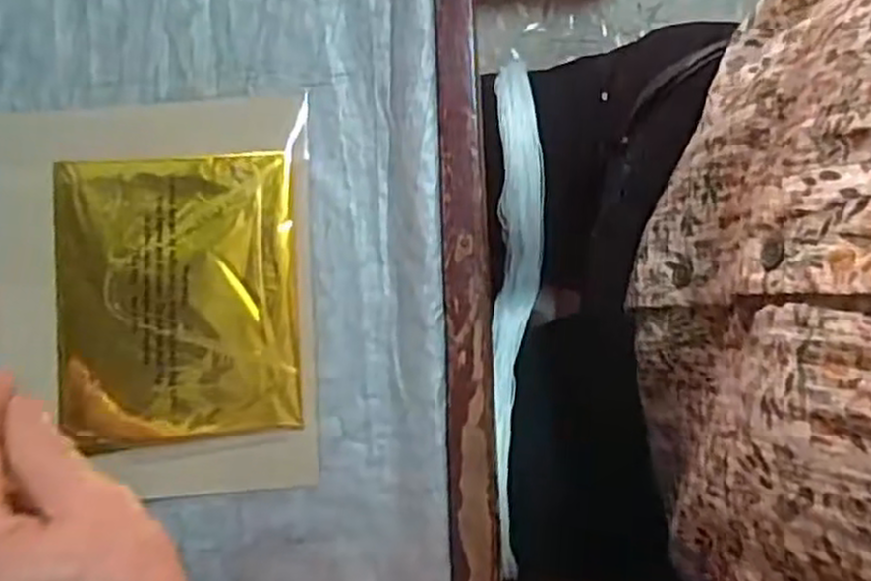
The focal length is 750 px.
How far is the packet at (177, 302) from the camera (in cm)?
36.9
